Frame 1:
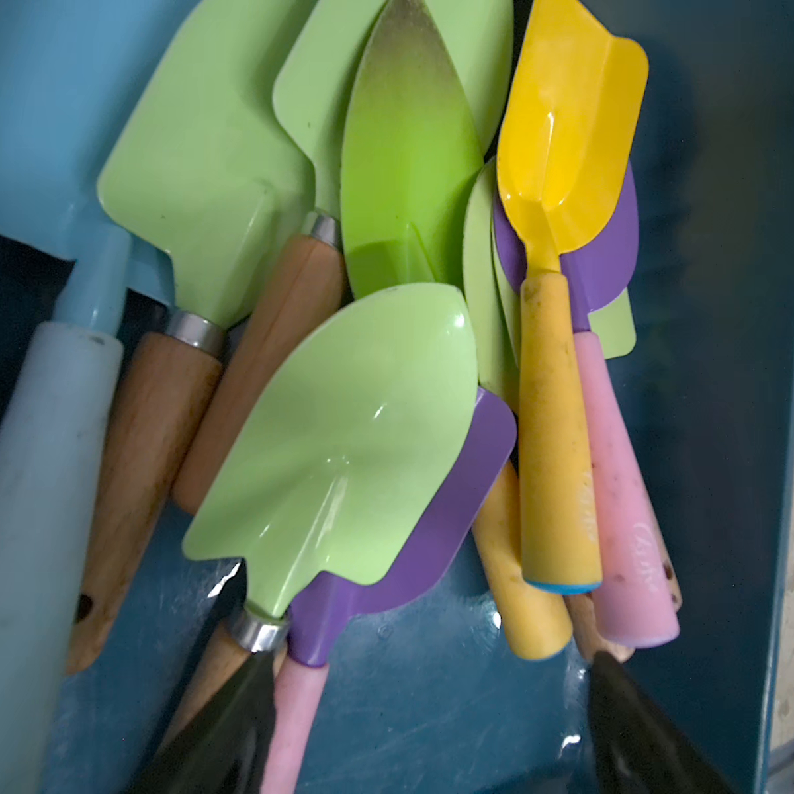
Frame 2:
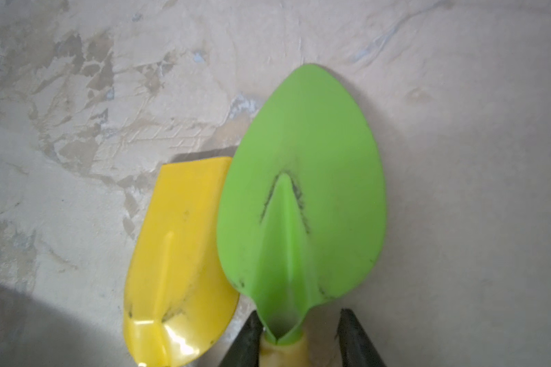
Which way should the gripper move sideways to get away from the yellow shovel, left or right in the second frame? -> right
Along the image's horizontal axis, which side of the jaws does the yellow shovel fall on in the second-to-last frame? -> right
